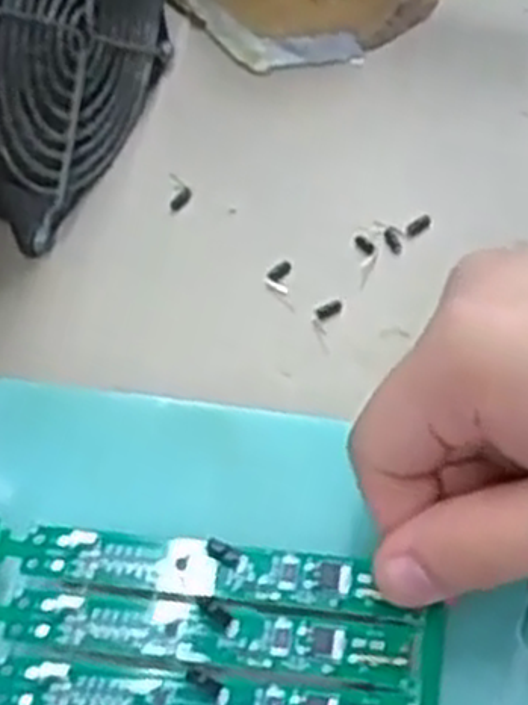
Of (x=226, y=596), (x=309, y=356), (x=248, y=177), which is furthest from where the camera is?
(x=248, y=177)

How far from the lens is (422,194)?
16.50 inches

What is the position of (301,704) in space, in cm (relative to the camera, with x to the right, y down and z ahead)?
(1.0, 8.6, 29.2)

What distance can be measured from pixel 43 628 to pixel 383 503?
90mm

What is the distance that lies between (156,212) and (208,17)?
0.104 meters

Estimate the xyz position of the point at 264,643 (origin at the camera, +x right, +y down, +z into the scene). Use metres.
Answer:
(0.000, 0.073, 0.299)

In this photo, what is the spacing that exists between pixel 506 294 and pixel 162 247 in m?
0.174

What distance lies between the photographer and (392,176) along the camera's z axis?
42.7 cm

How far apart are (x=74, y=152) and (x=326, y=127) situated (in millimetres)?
98

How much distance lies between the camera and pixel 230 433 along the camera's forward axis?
0.342 metres

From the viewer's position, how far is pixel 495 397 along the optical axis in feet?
0.887

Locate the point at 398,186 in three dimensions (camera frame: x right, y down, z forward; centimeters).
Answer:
(5.0, -6.1, 42.4)

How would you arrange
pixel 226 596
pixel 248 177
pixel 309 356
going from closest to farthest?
pixel 226 596 → pixel 309 356 → pixel 248 177

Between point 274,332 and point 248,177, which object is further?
point 248,177

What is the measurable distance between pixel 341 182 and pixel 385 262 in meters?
0.041

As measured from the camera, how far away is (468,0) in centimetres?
48.0

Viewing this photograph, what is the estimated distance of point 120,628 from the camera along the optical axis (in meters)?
0.300

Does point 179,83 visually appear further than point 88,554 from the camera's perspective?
Yes

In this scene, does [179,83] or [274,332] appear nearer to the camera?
[274,332]

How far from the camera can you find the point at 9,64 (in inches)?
14.56

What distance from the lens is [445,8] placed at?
477 millimetres

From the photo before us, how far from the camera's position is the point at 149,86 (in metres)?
0.470

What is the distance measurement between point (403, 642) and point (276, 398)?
106mm
